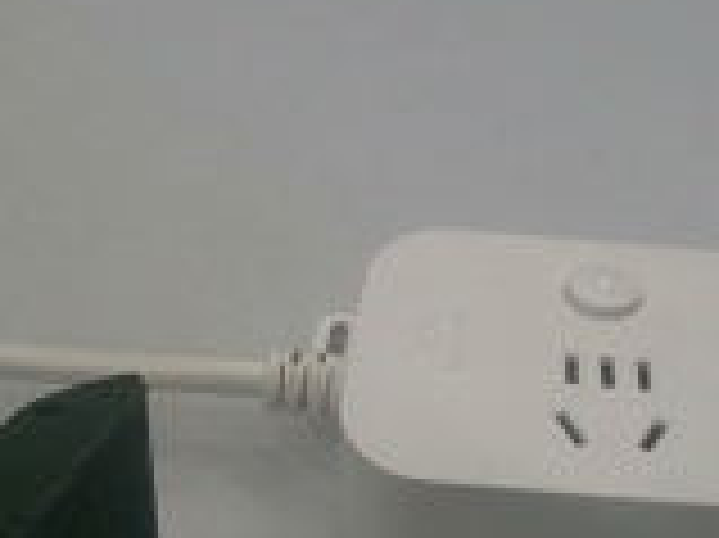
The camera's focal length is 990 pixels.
How far away does point (x=246, y=522) sit from the point where this was shot? Report lengths in centimetres.

around 18.2 cm

Is point (x=463, y=142) or is point (x=409, y=495) the farther one from the camera?

point (x=463, y=142)

Point (x=241, y=88) and point (x=499, y=205): which one is nearer to the camera?

point (x=499, y=205)

Along the viewing direction, how far away is point (x=287, y=24)? Report lengths in centimetres.

around 34.6 cm

